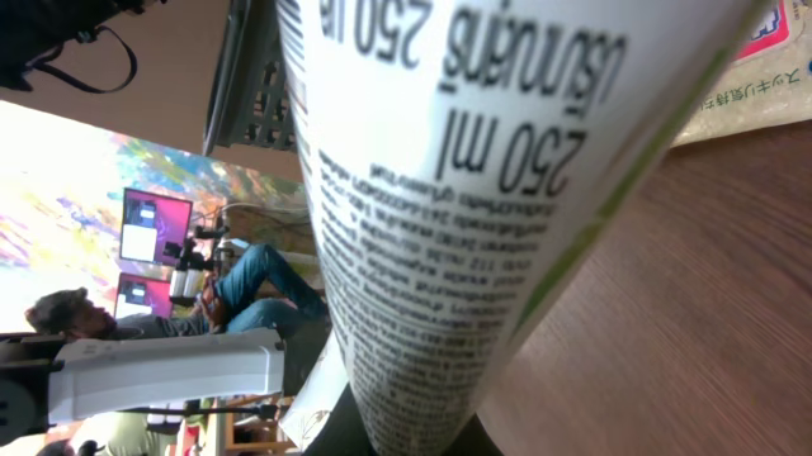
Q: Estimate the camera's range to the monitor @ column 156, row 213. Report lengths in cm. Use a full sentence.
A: The monitor @ column 156, row 213 sits 238.7cm from the camera.
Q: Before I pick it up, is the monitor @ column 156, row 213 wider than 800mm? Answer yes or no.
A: No
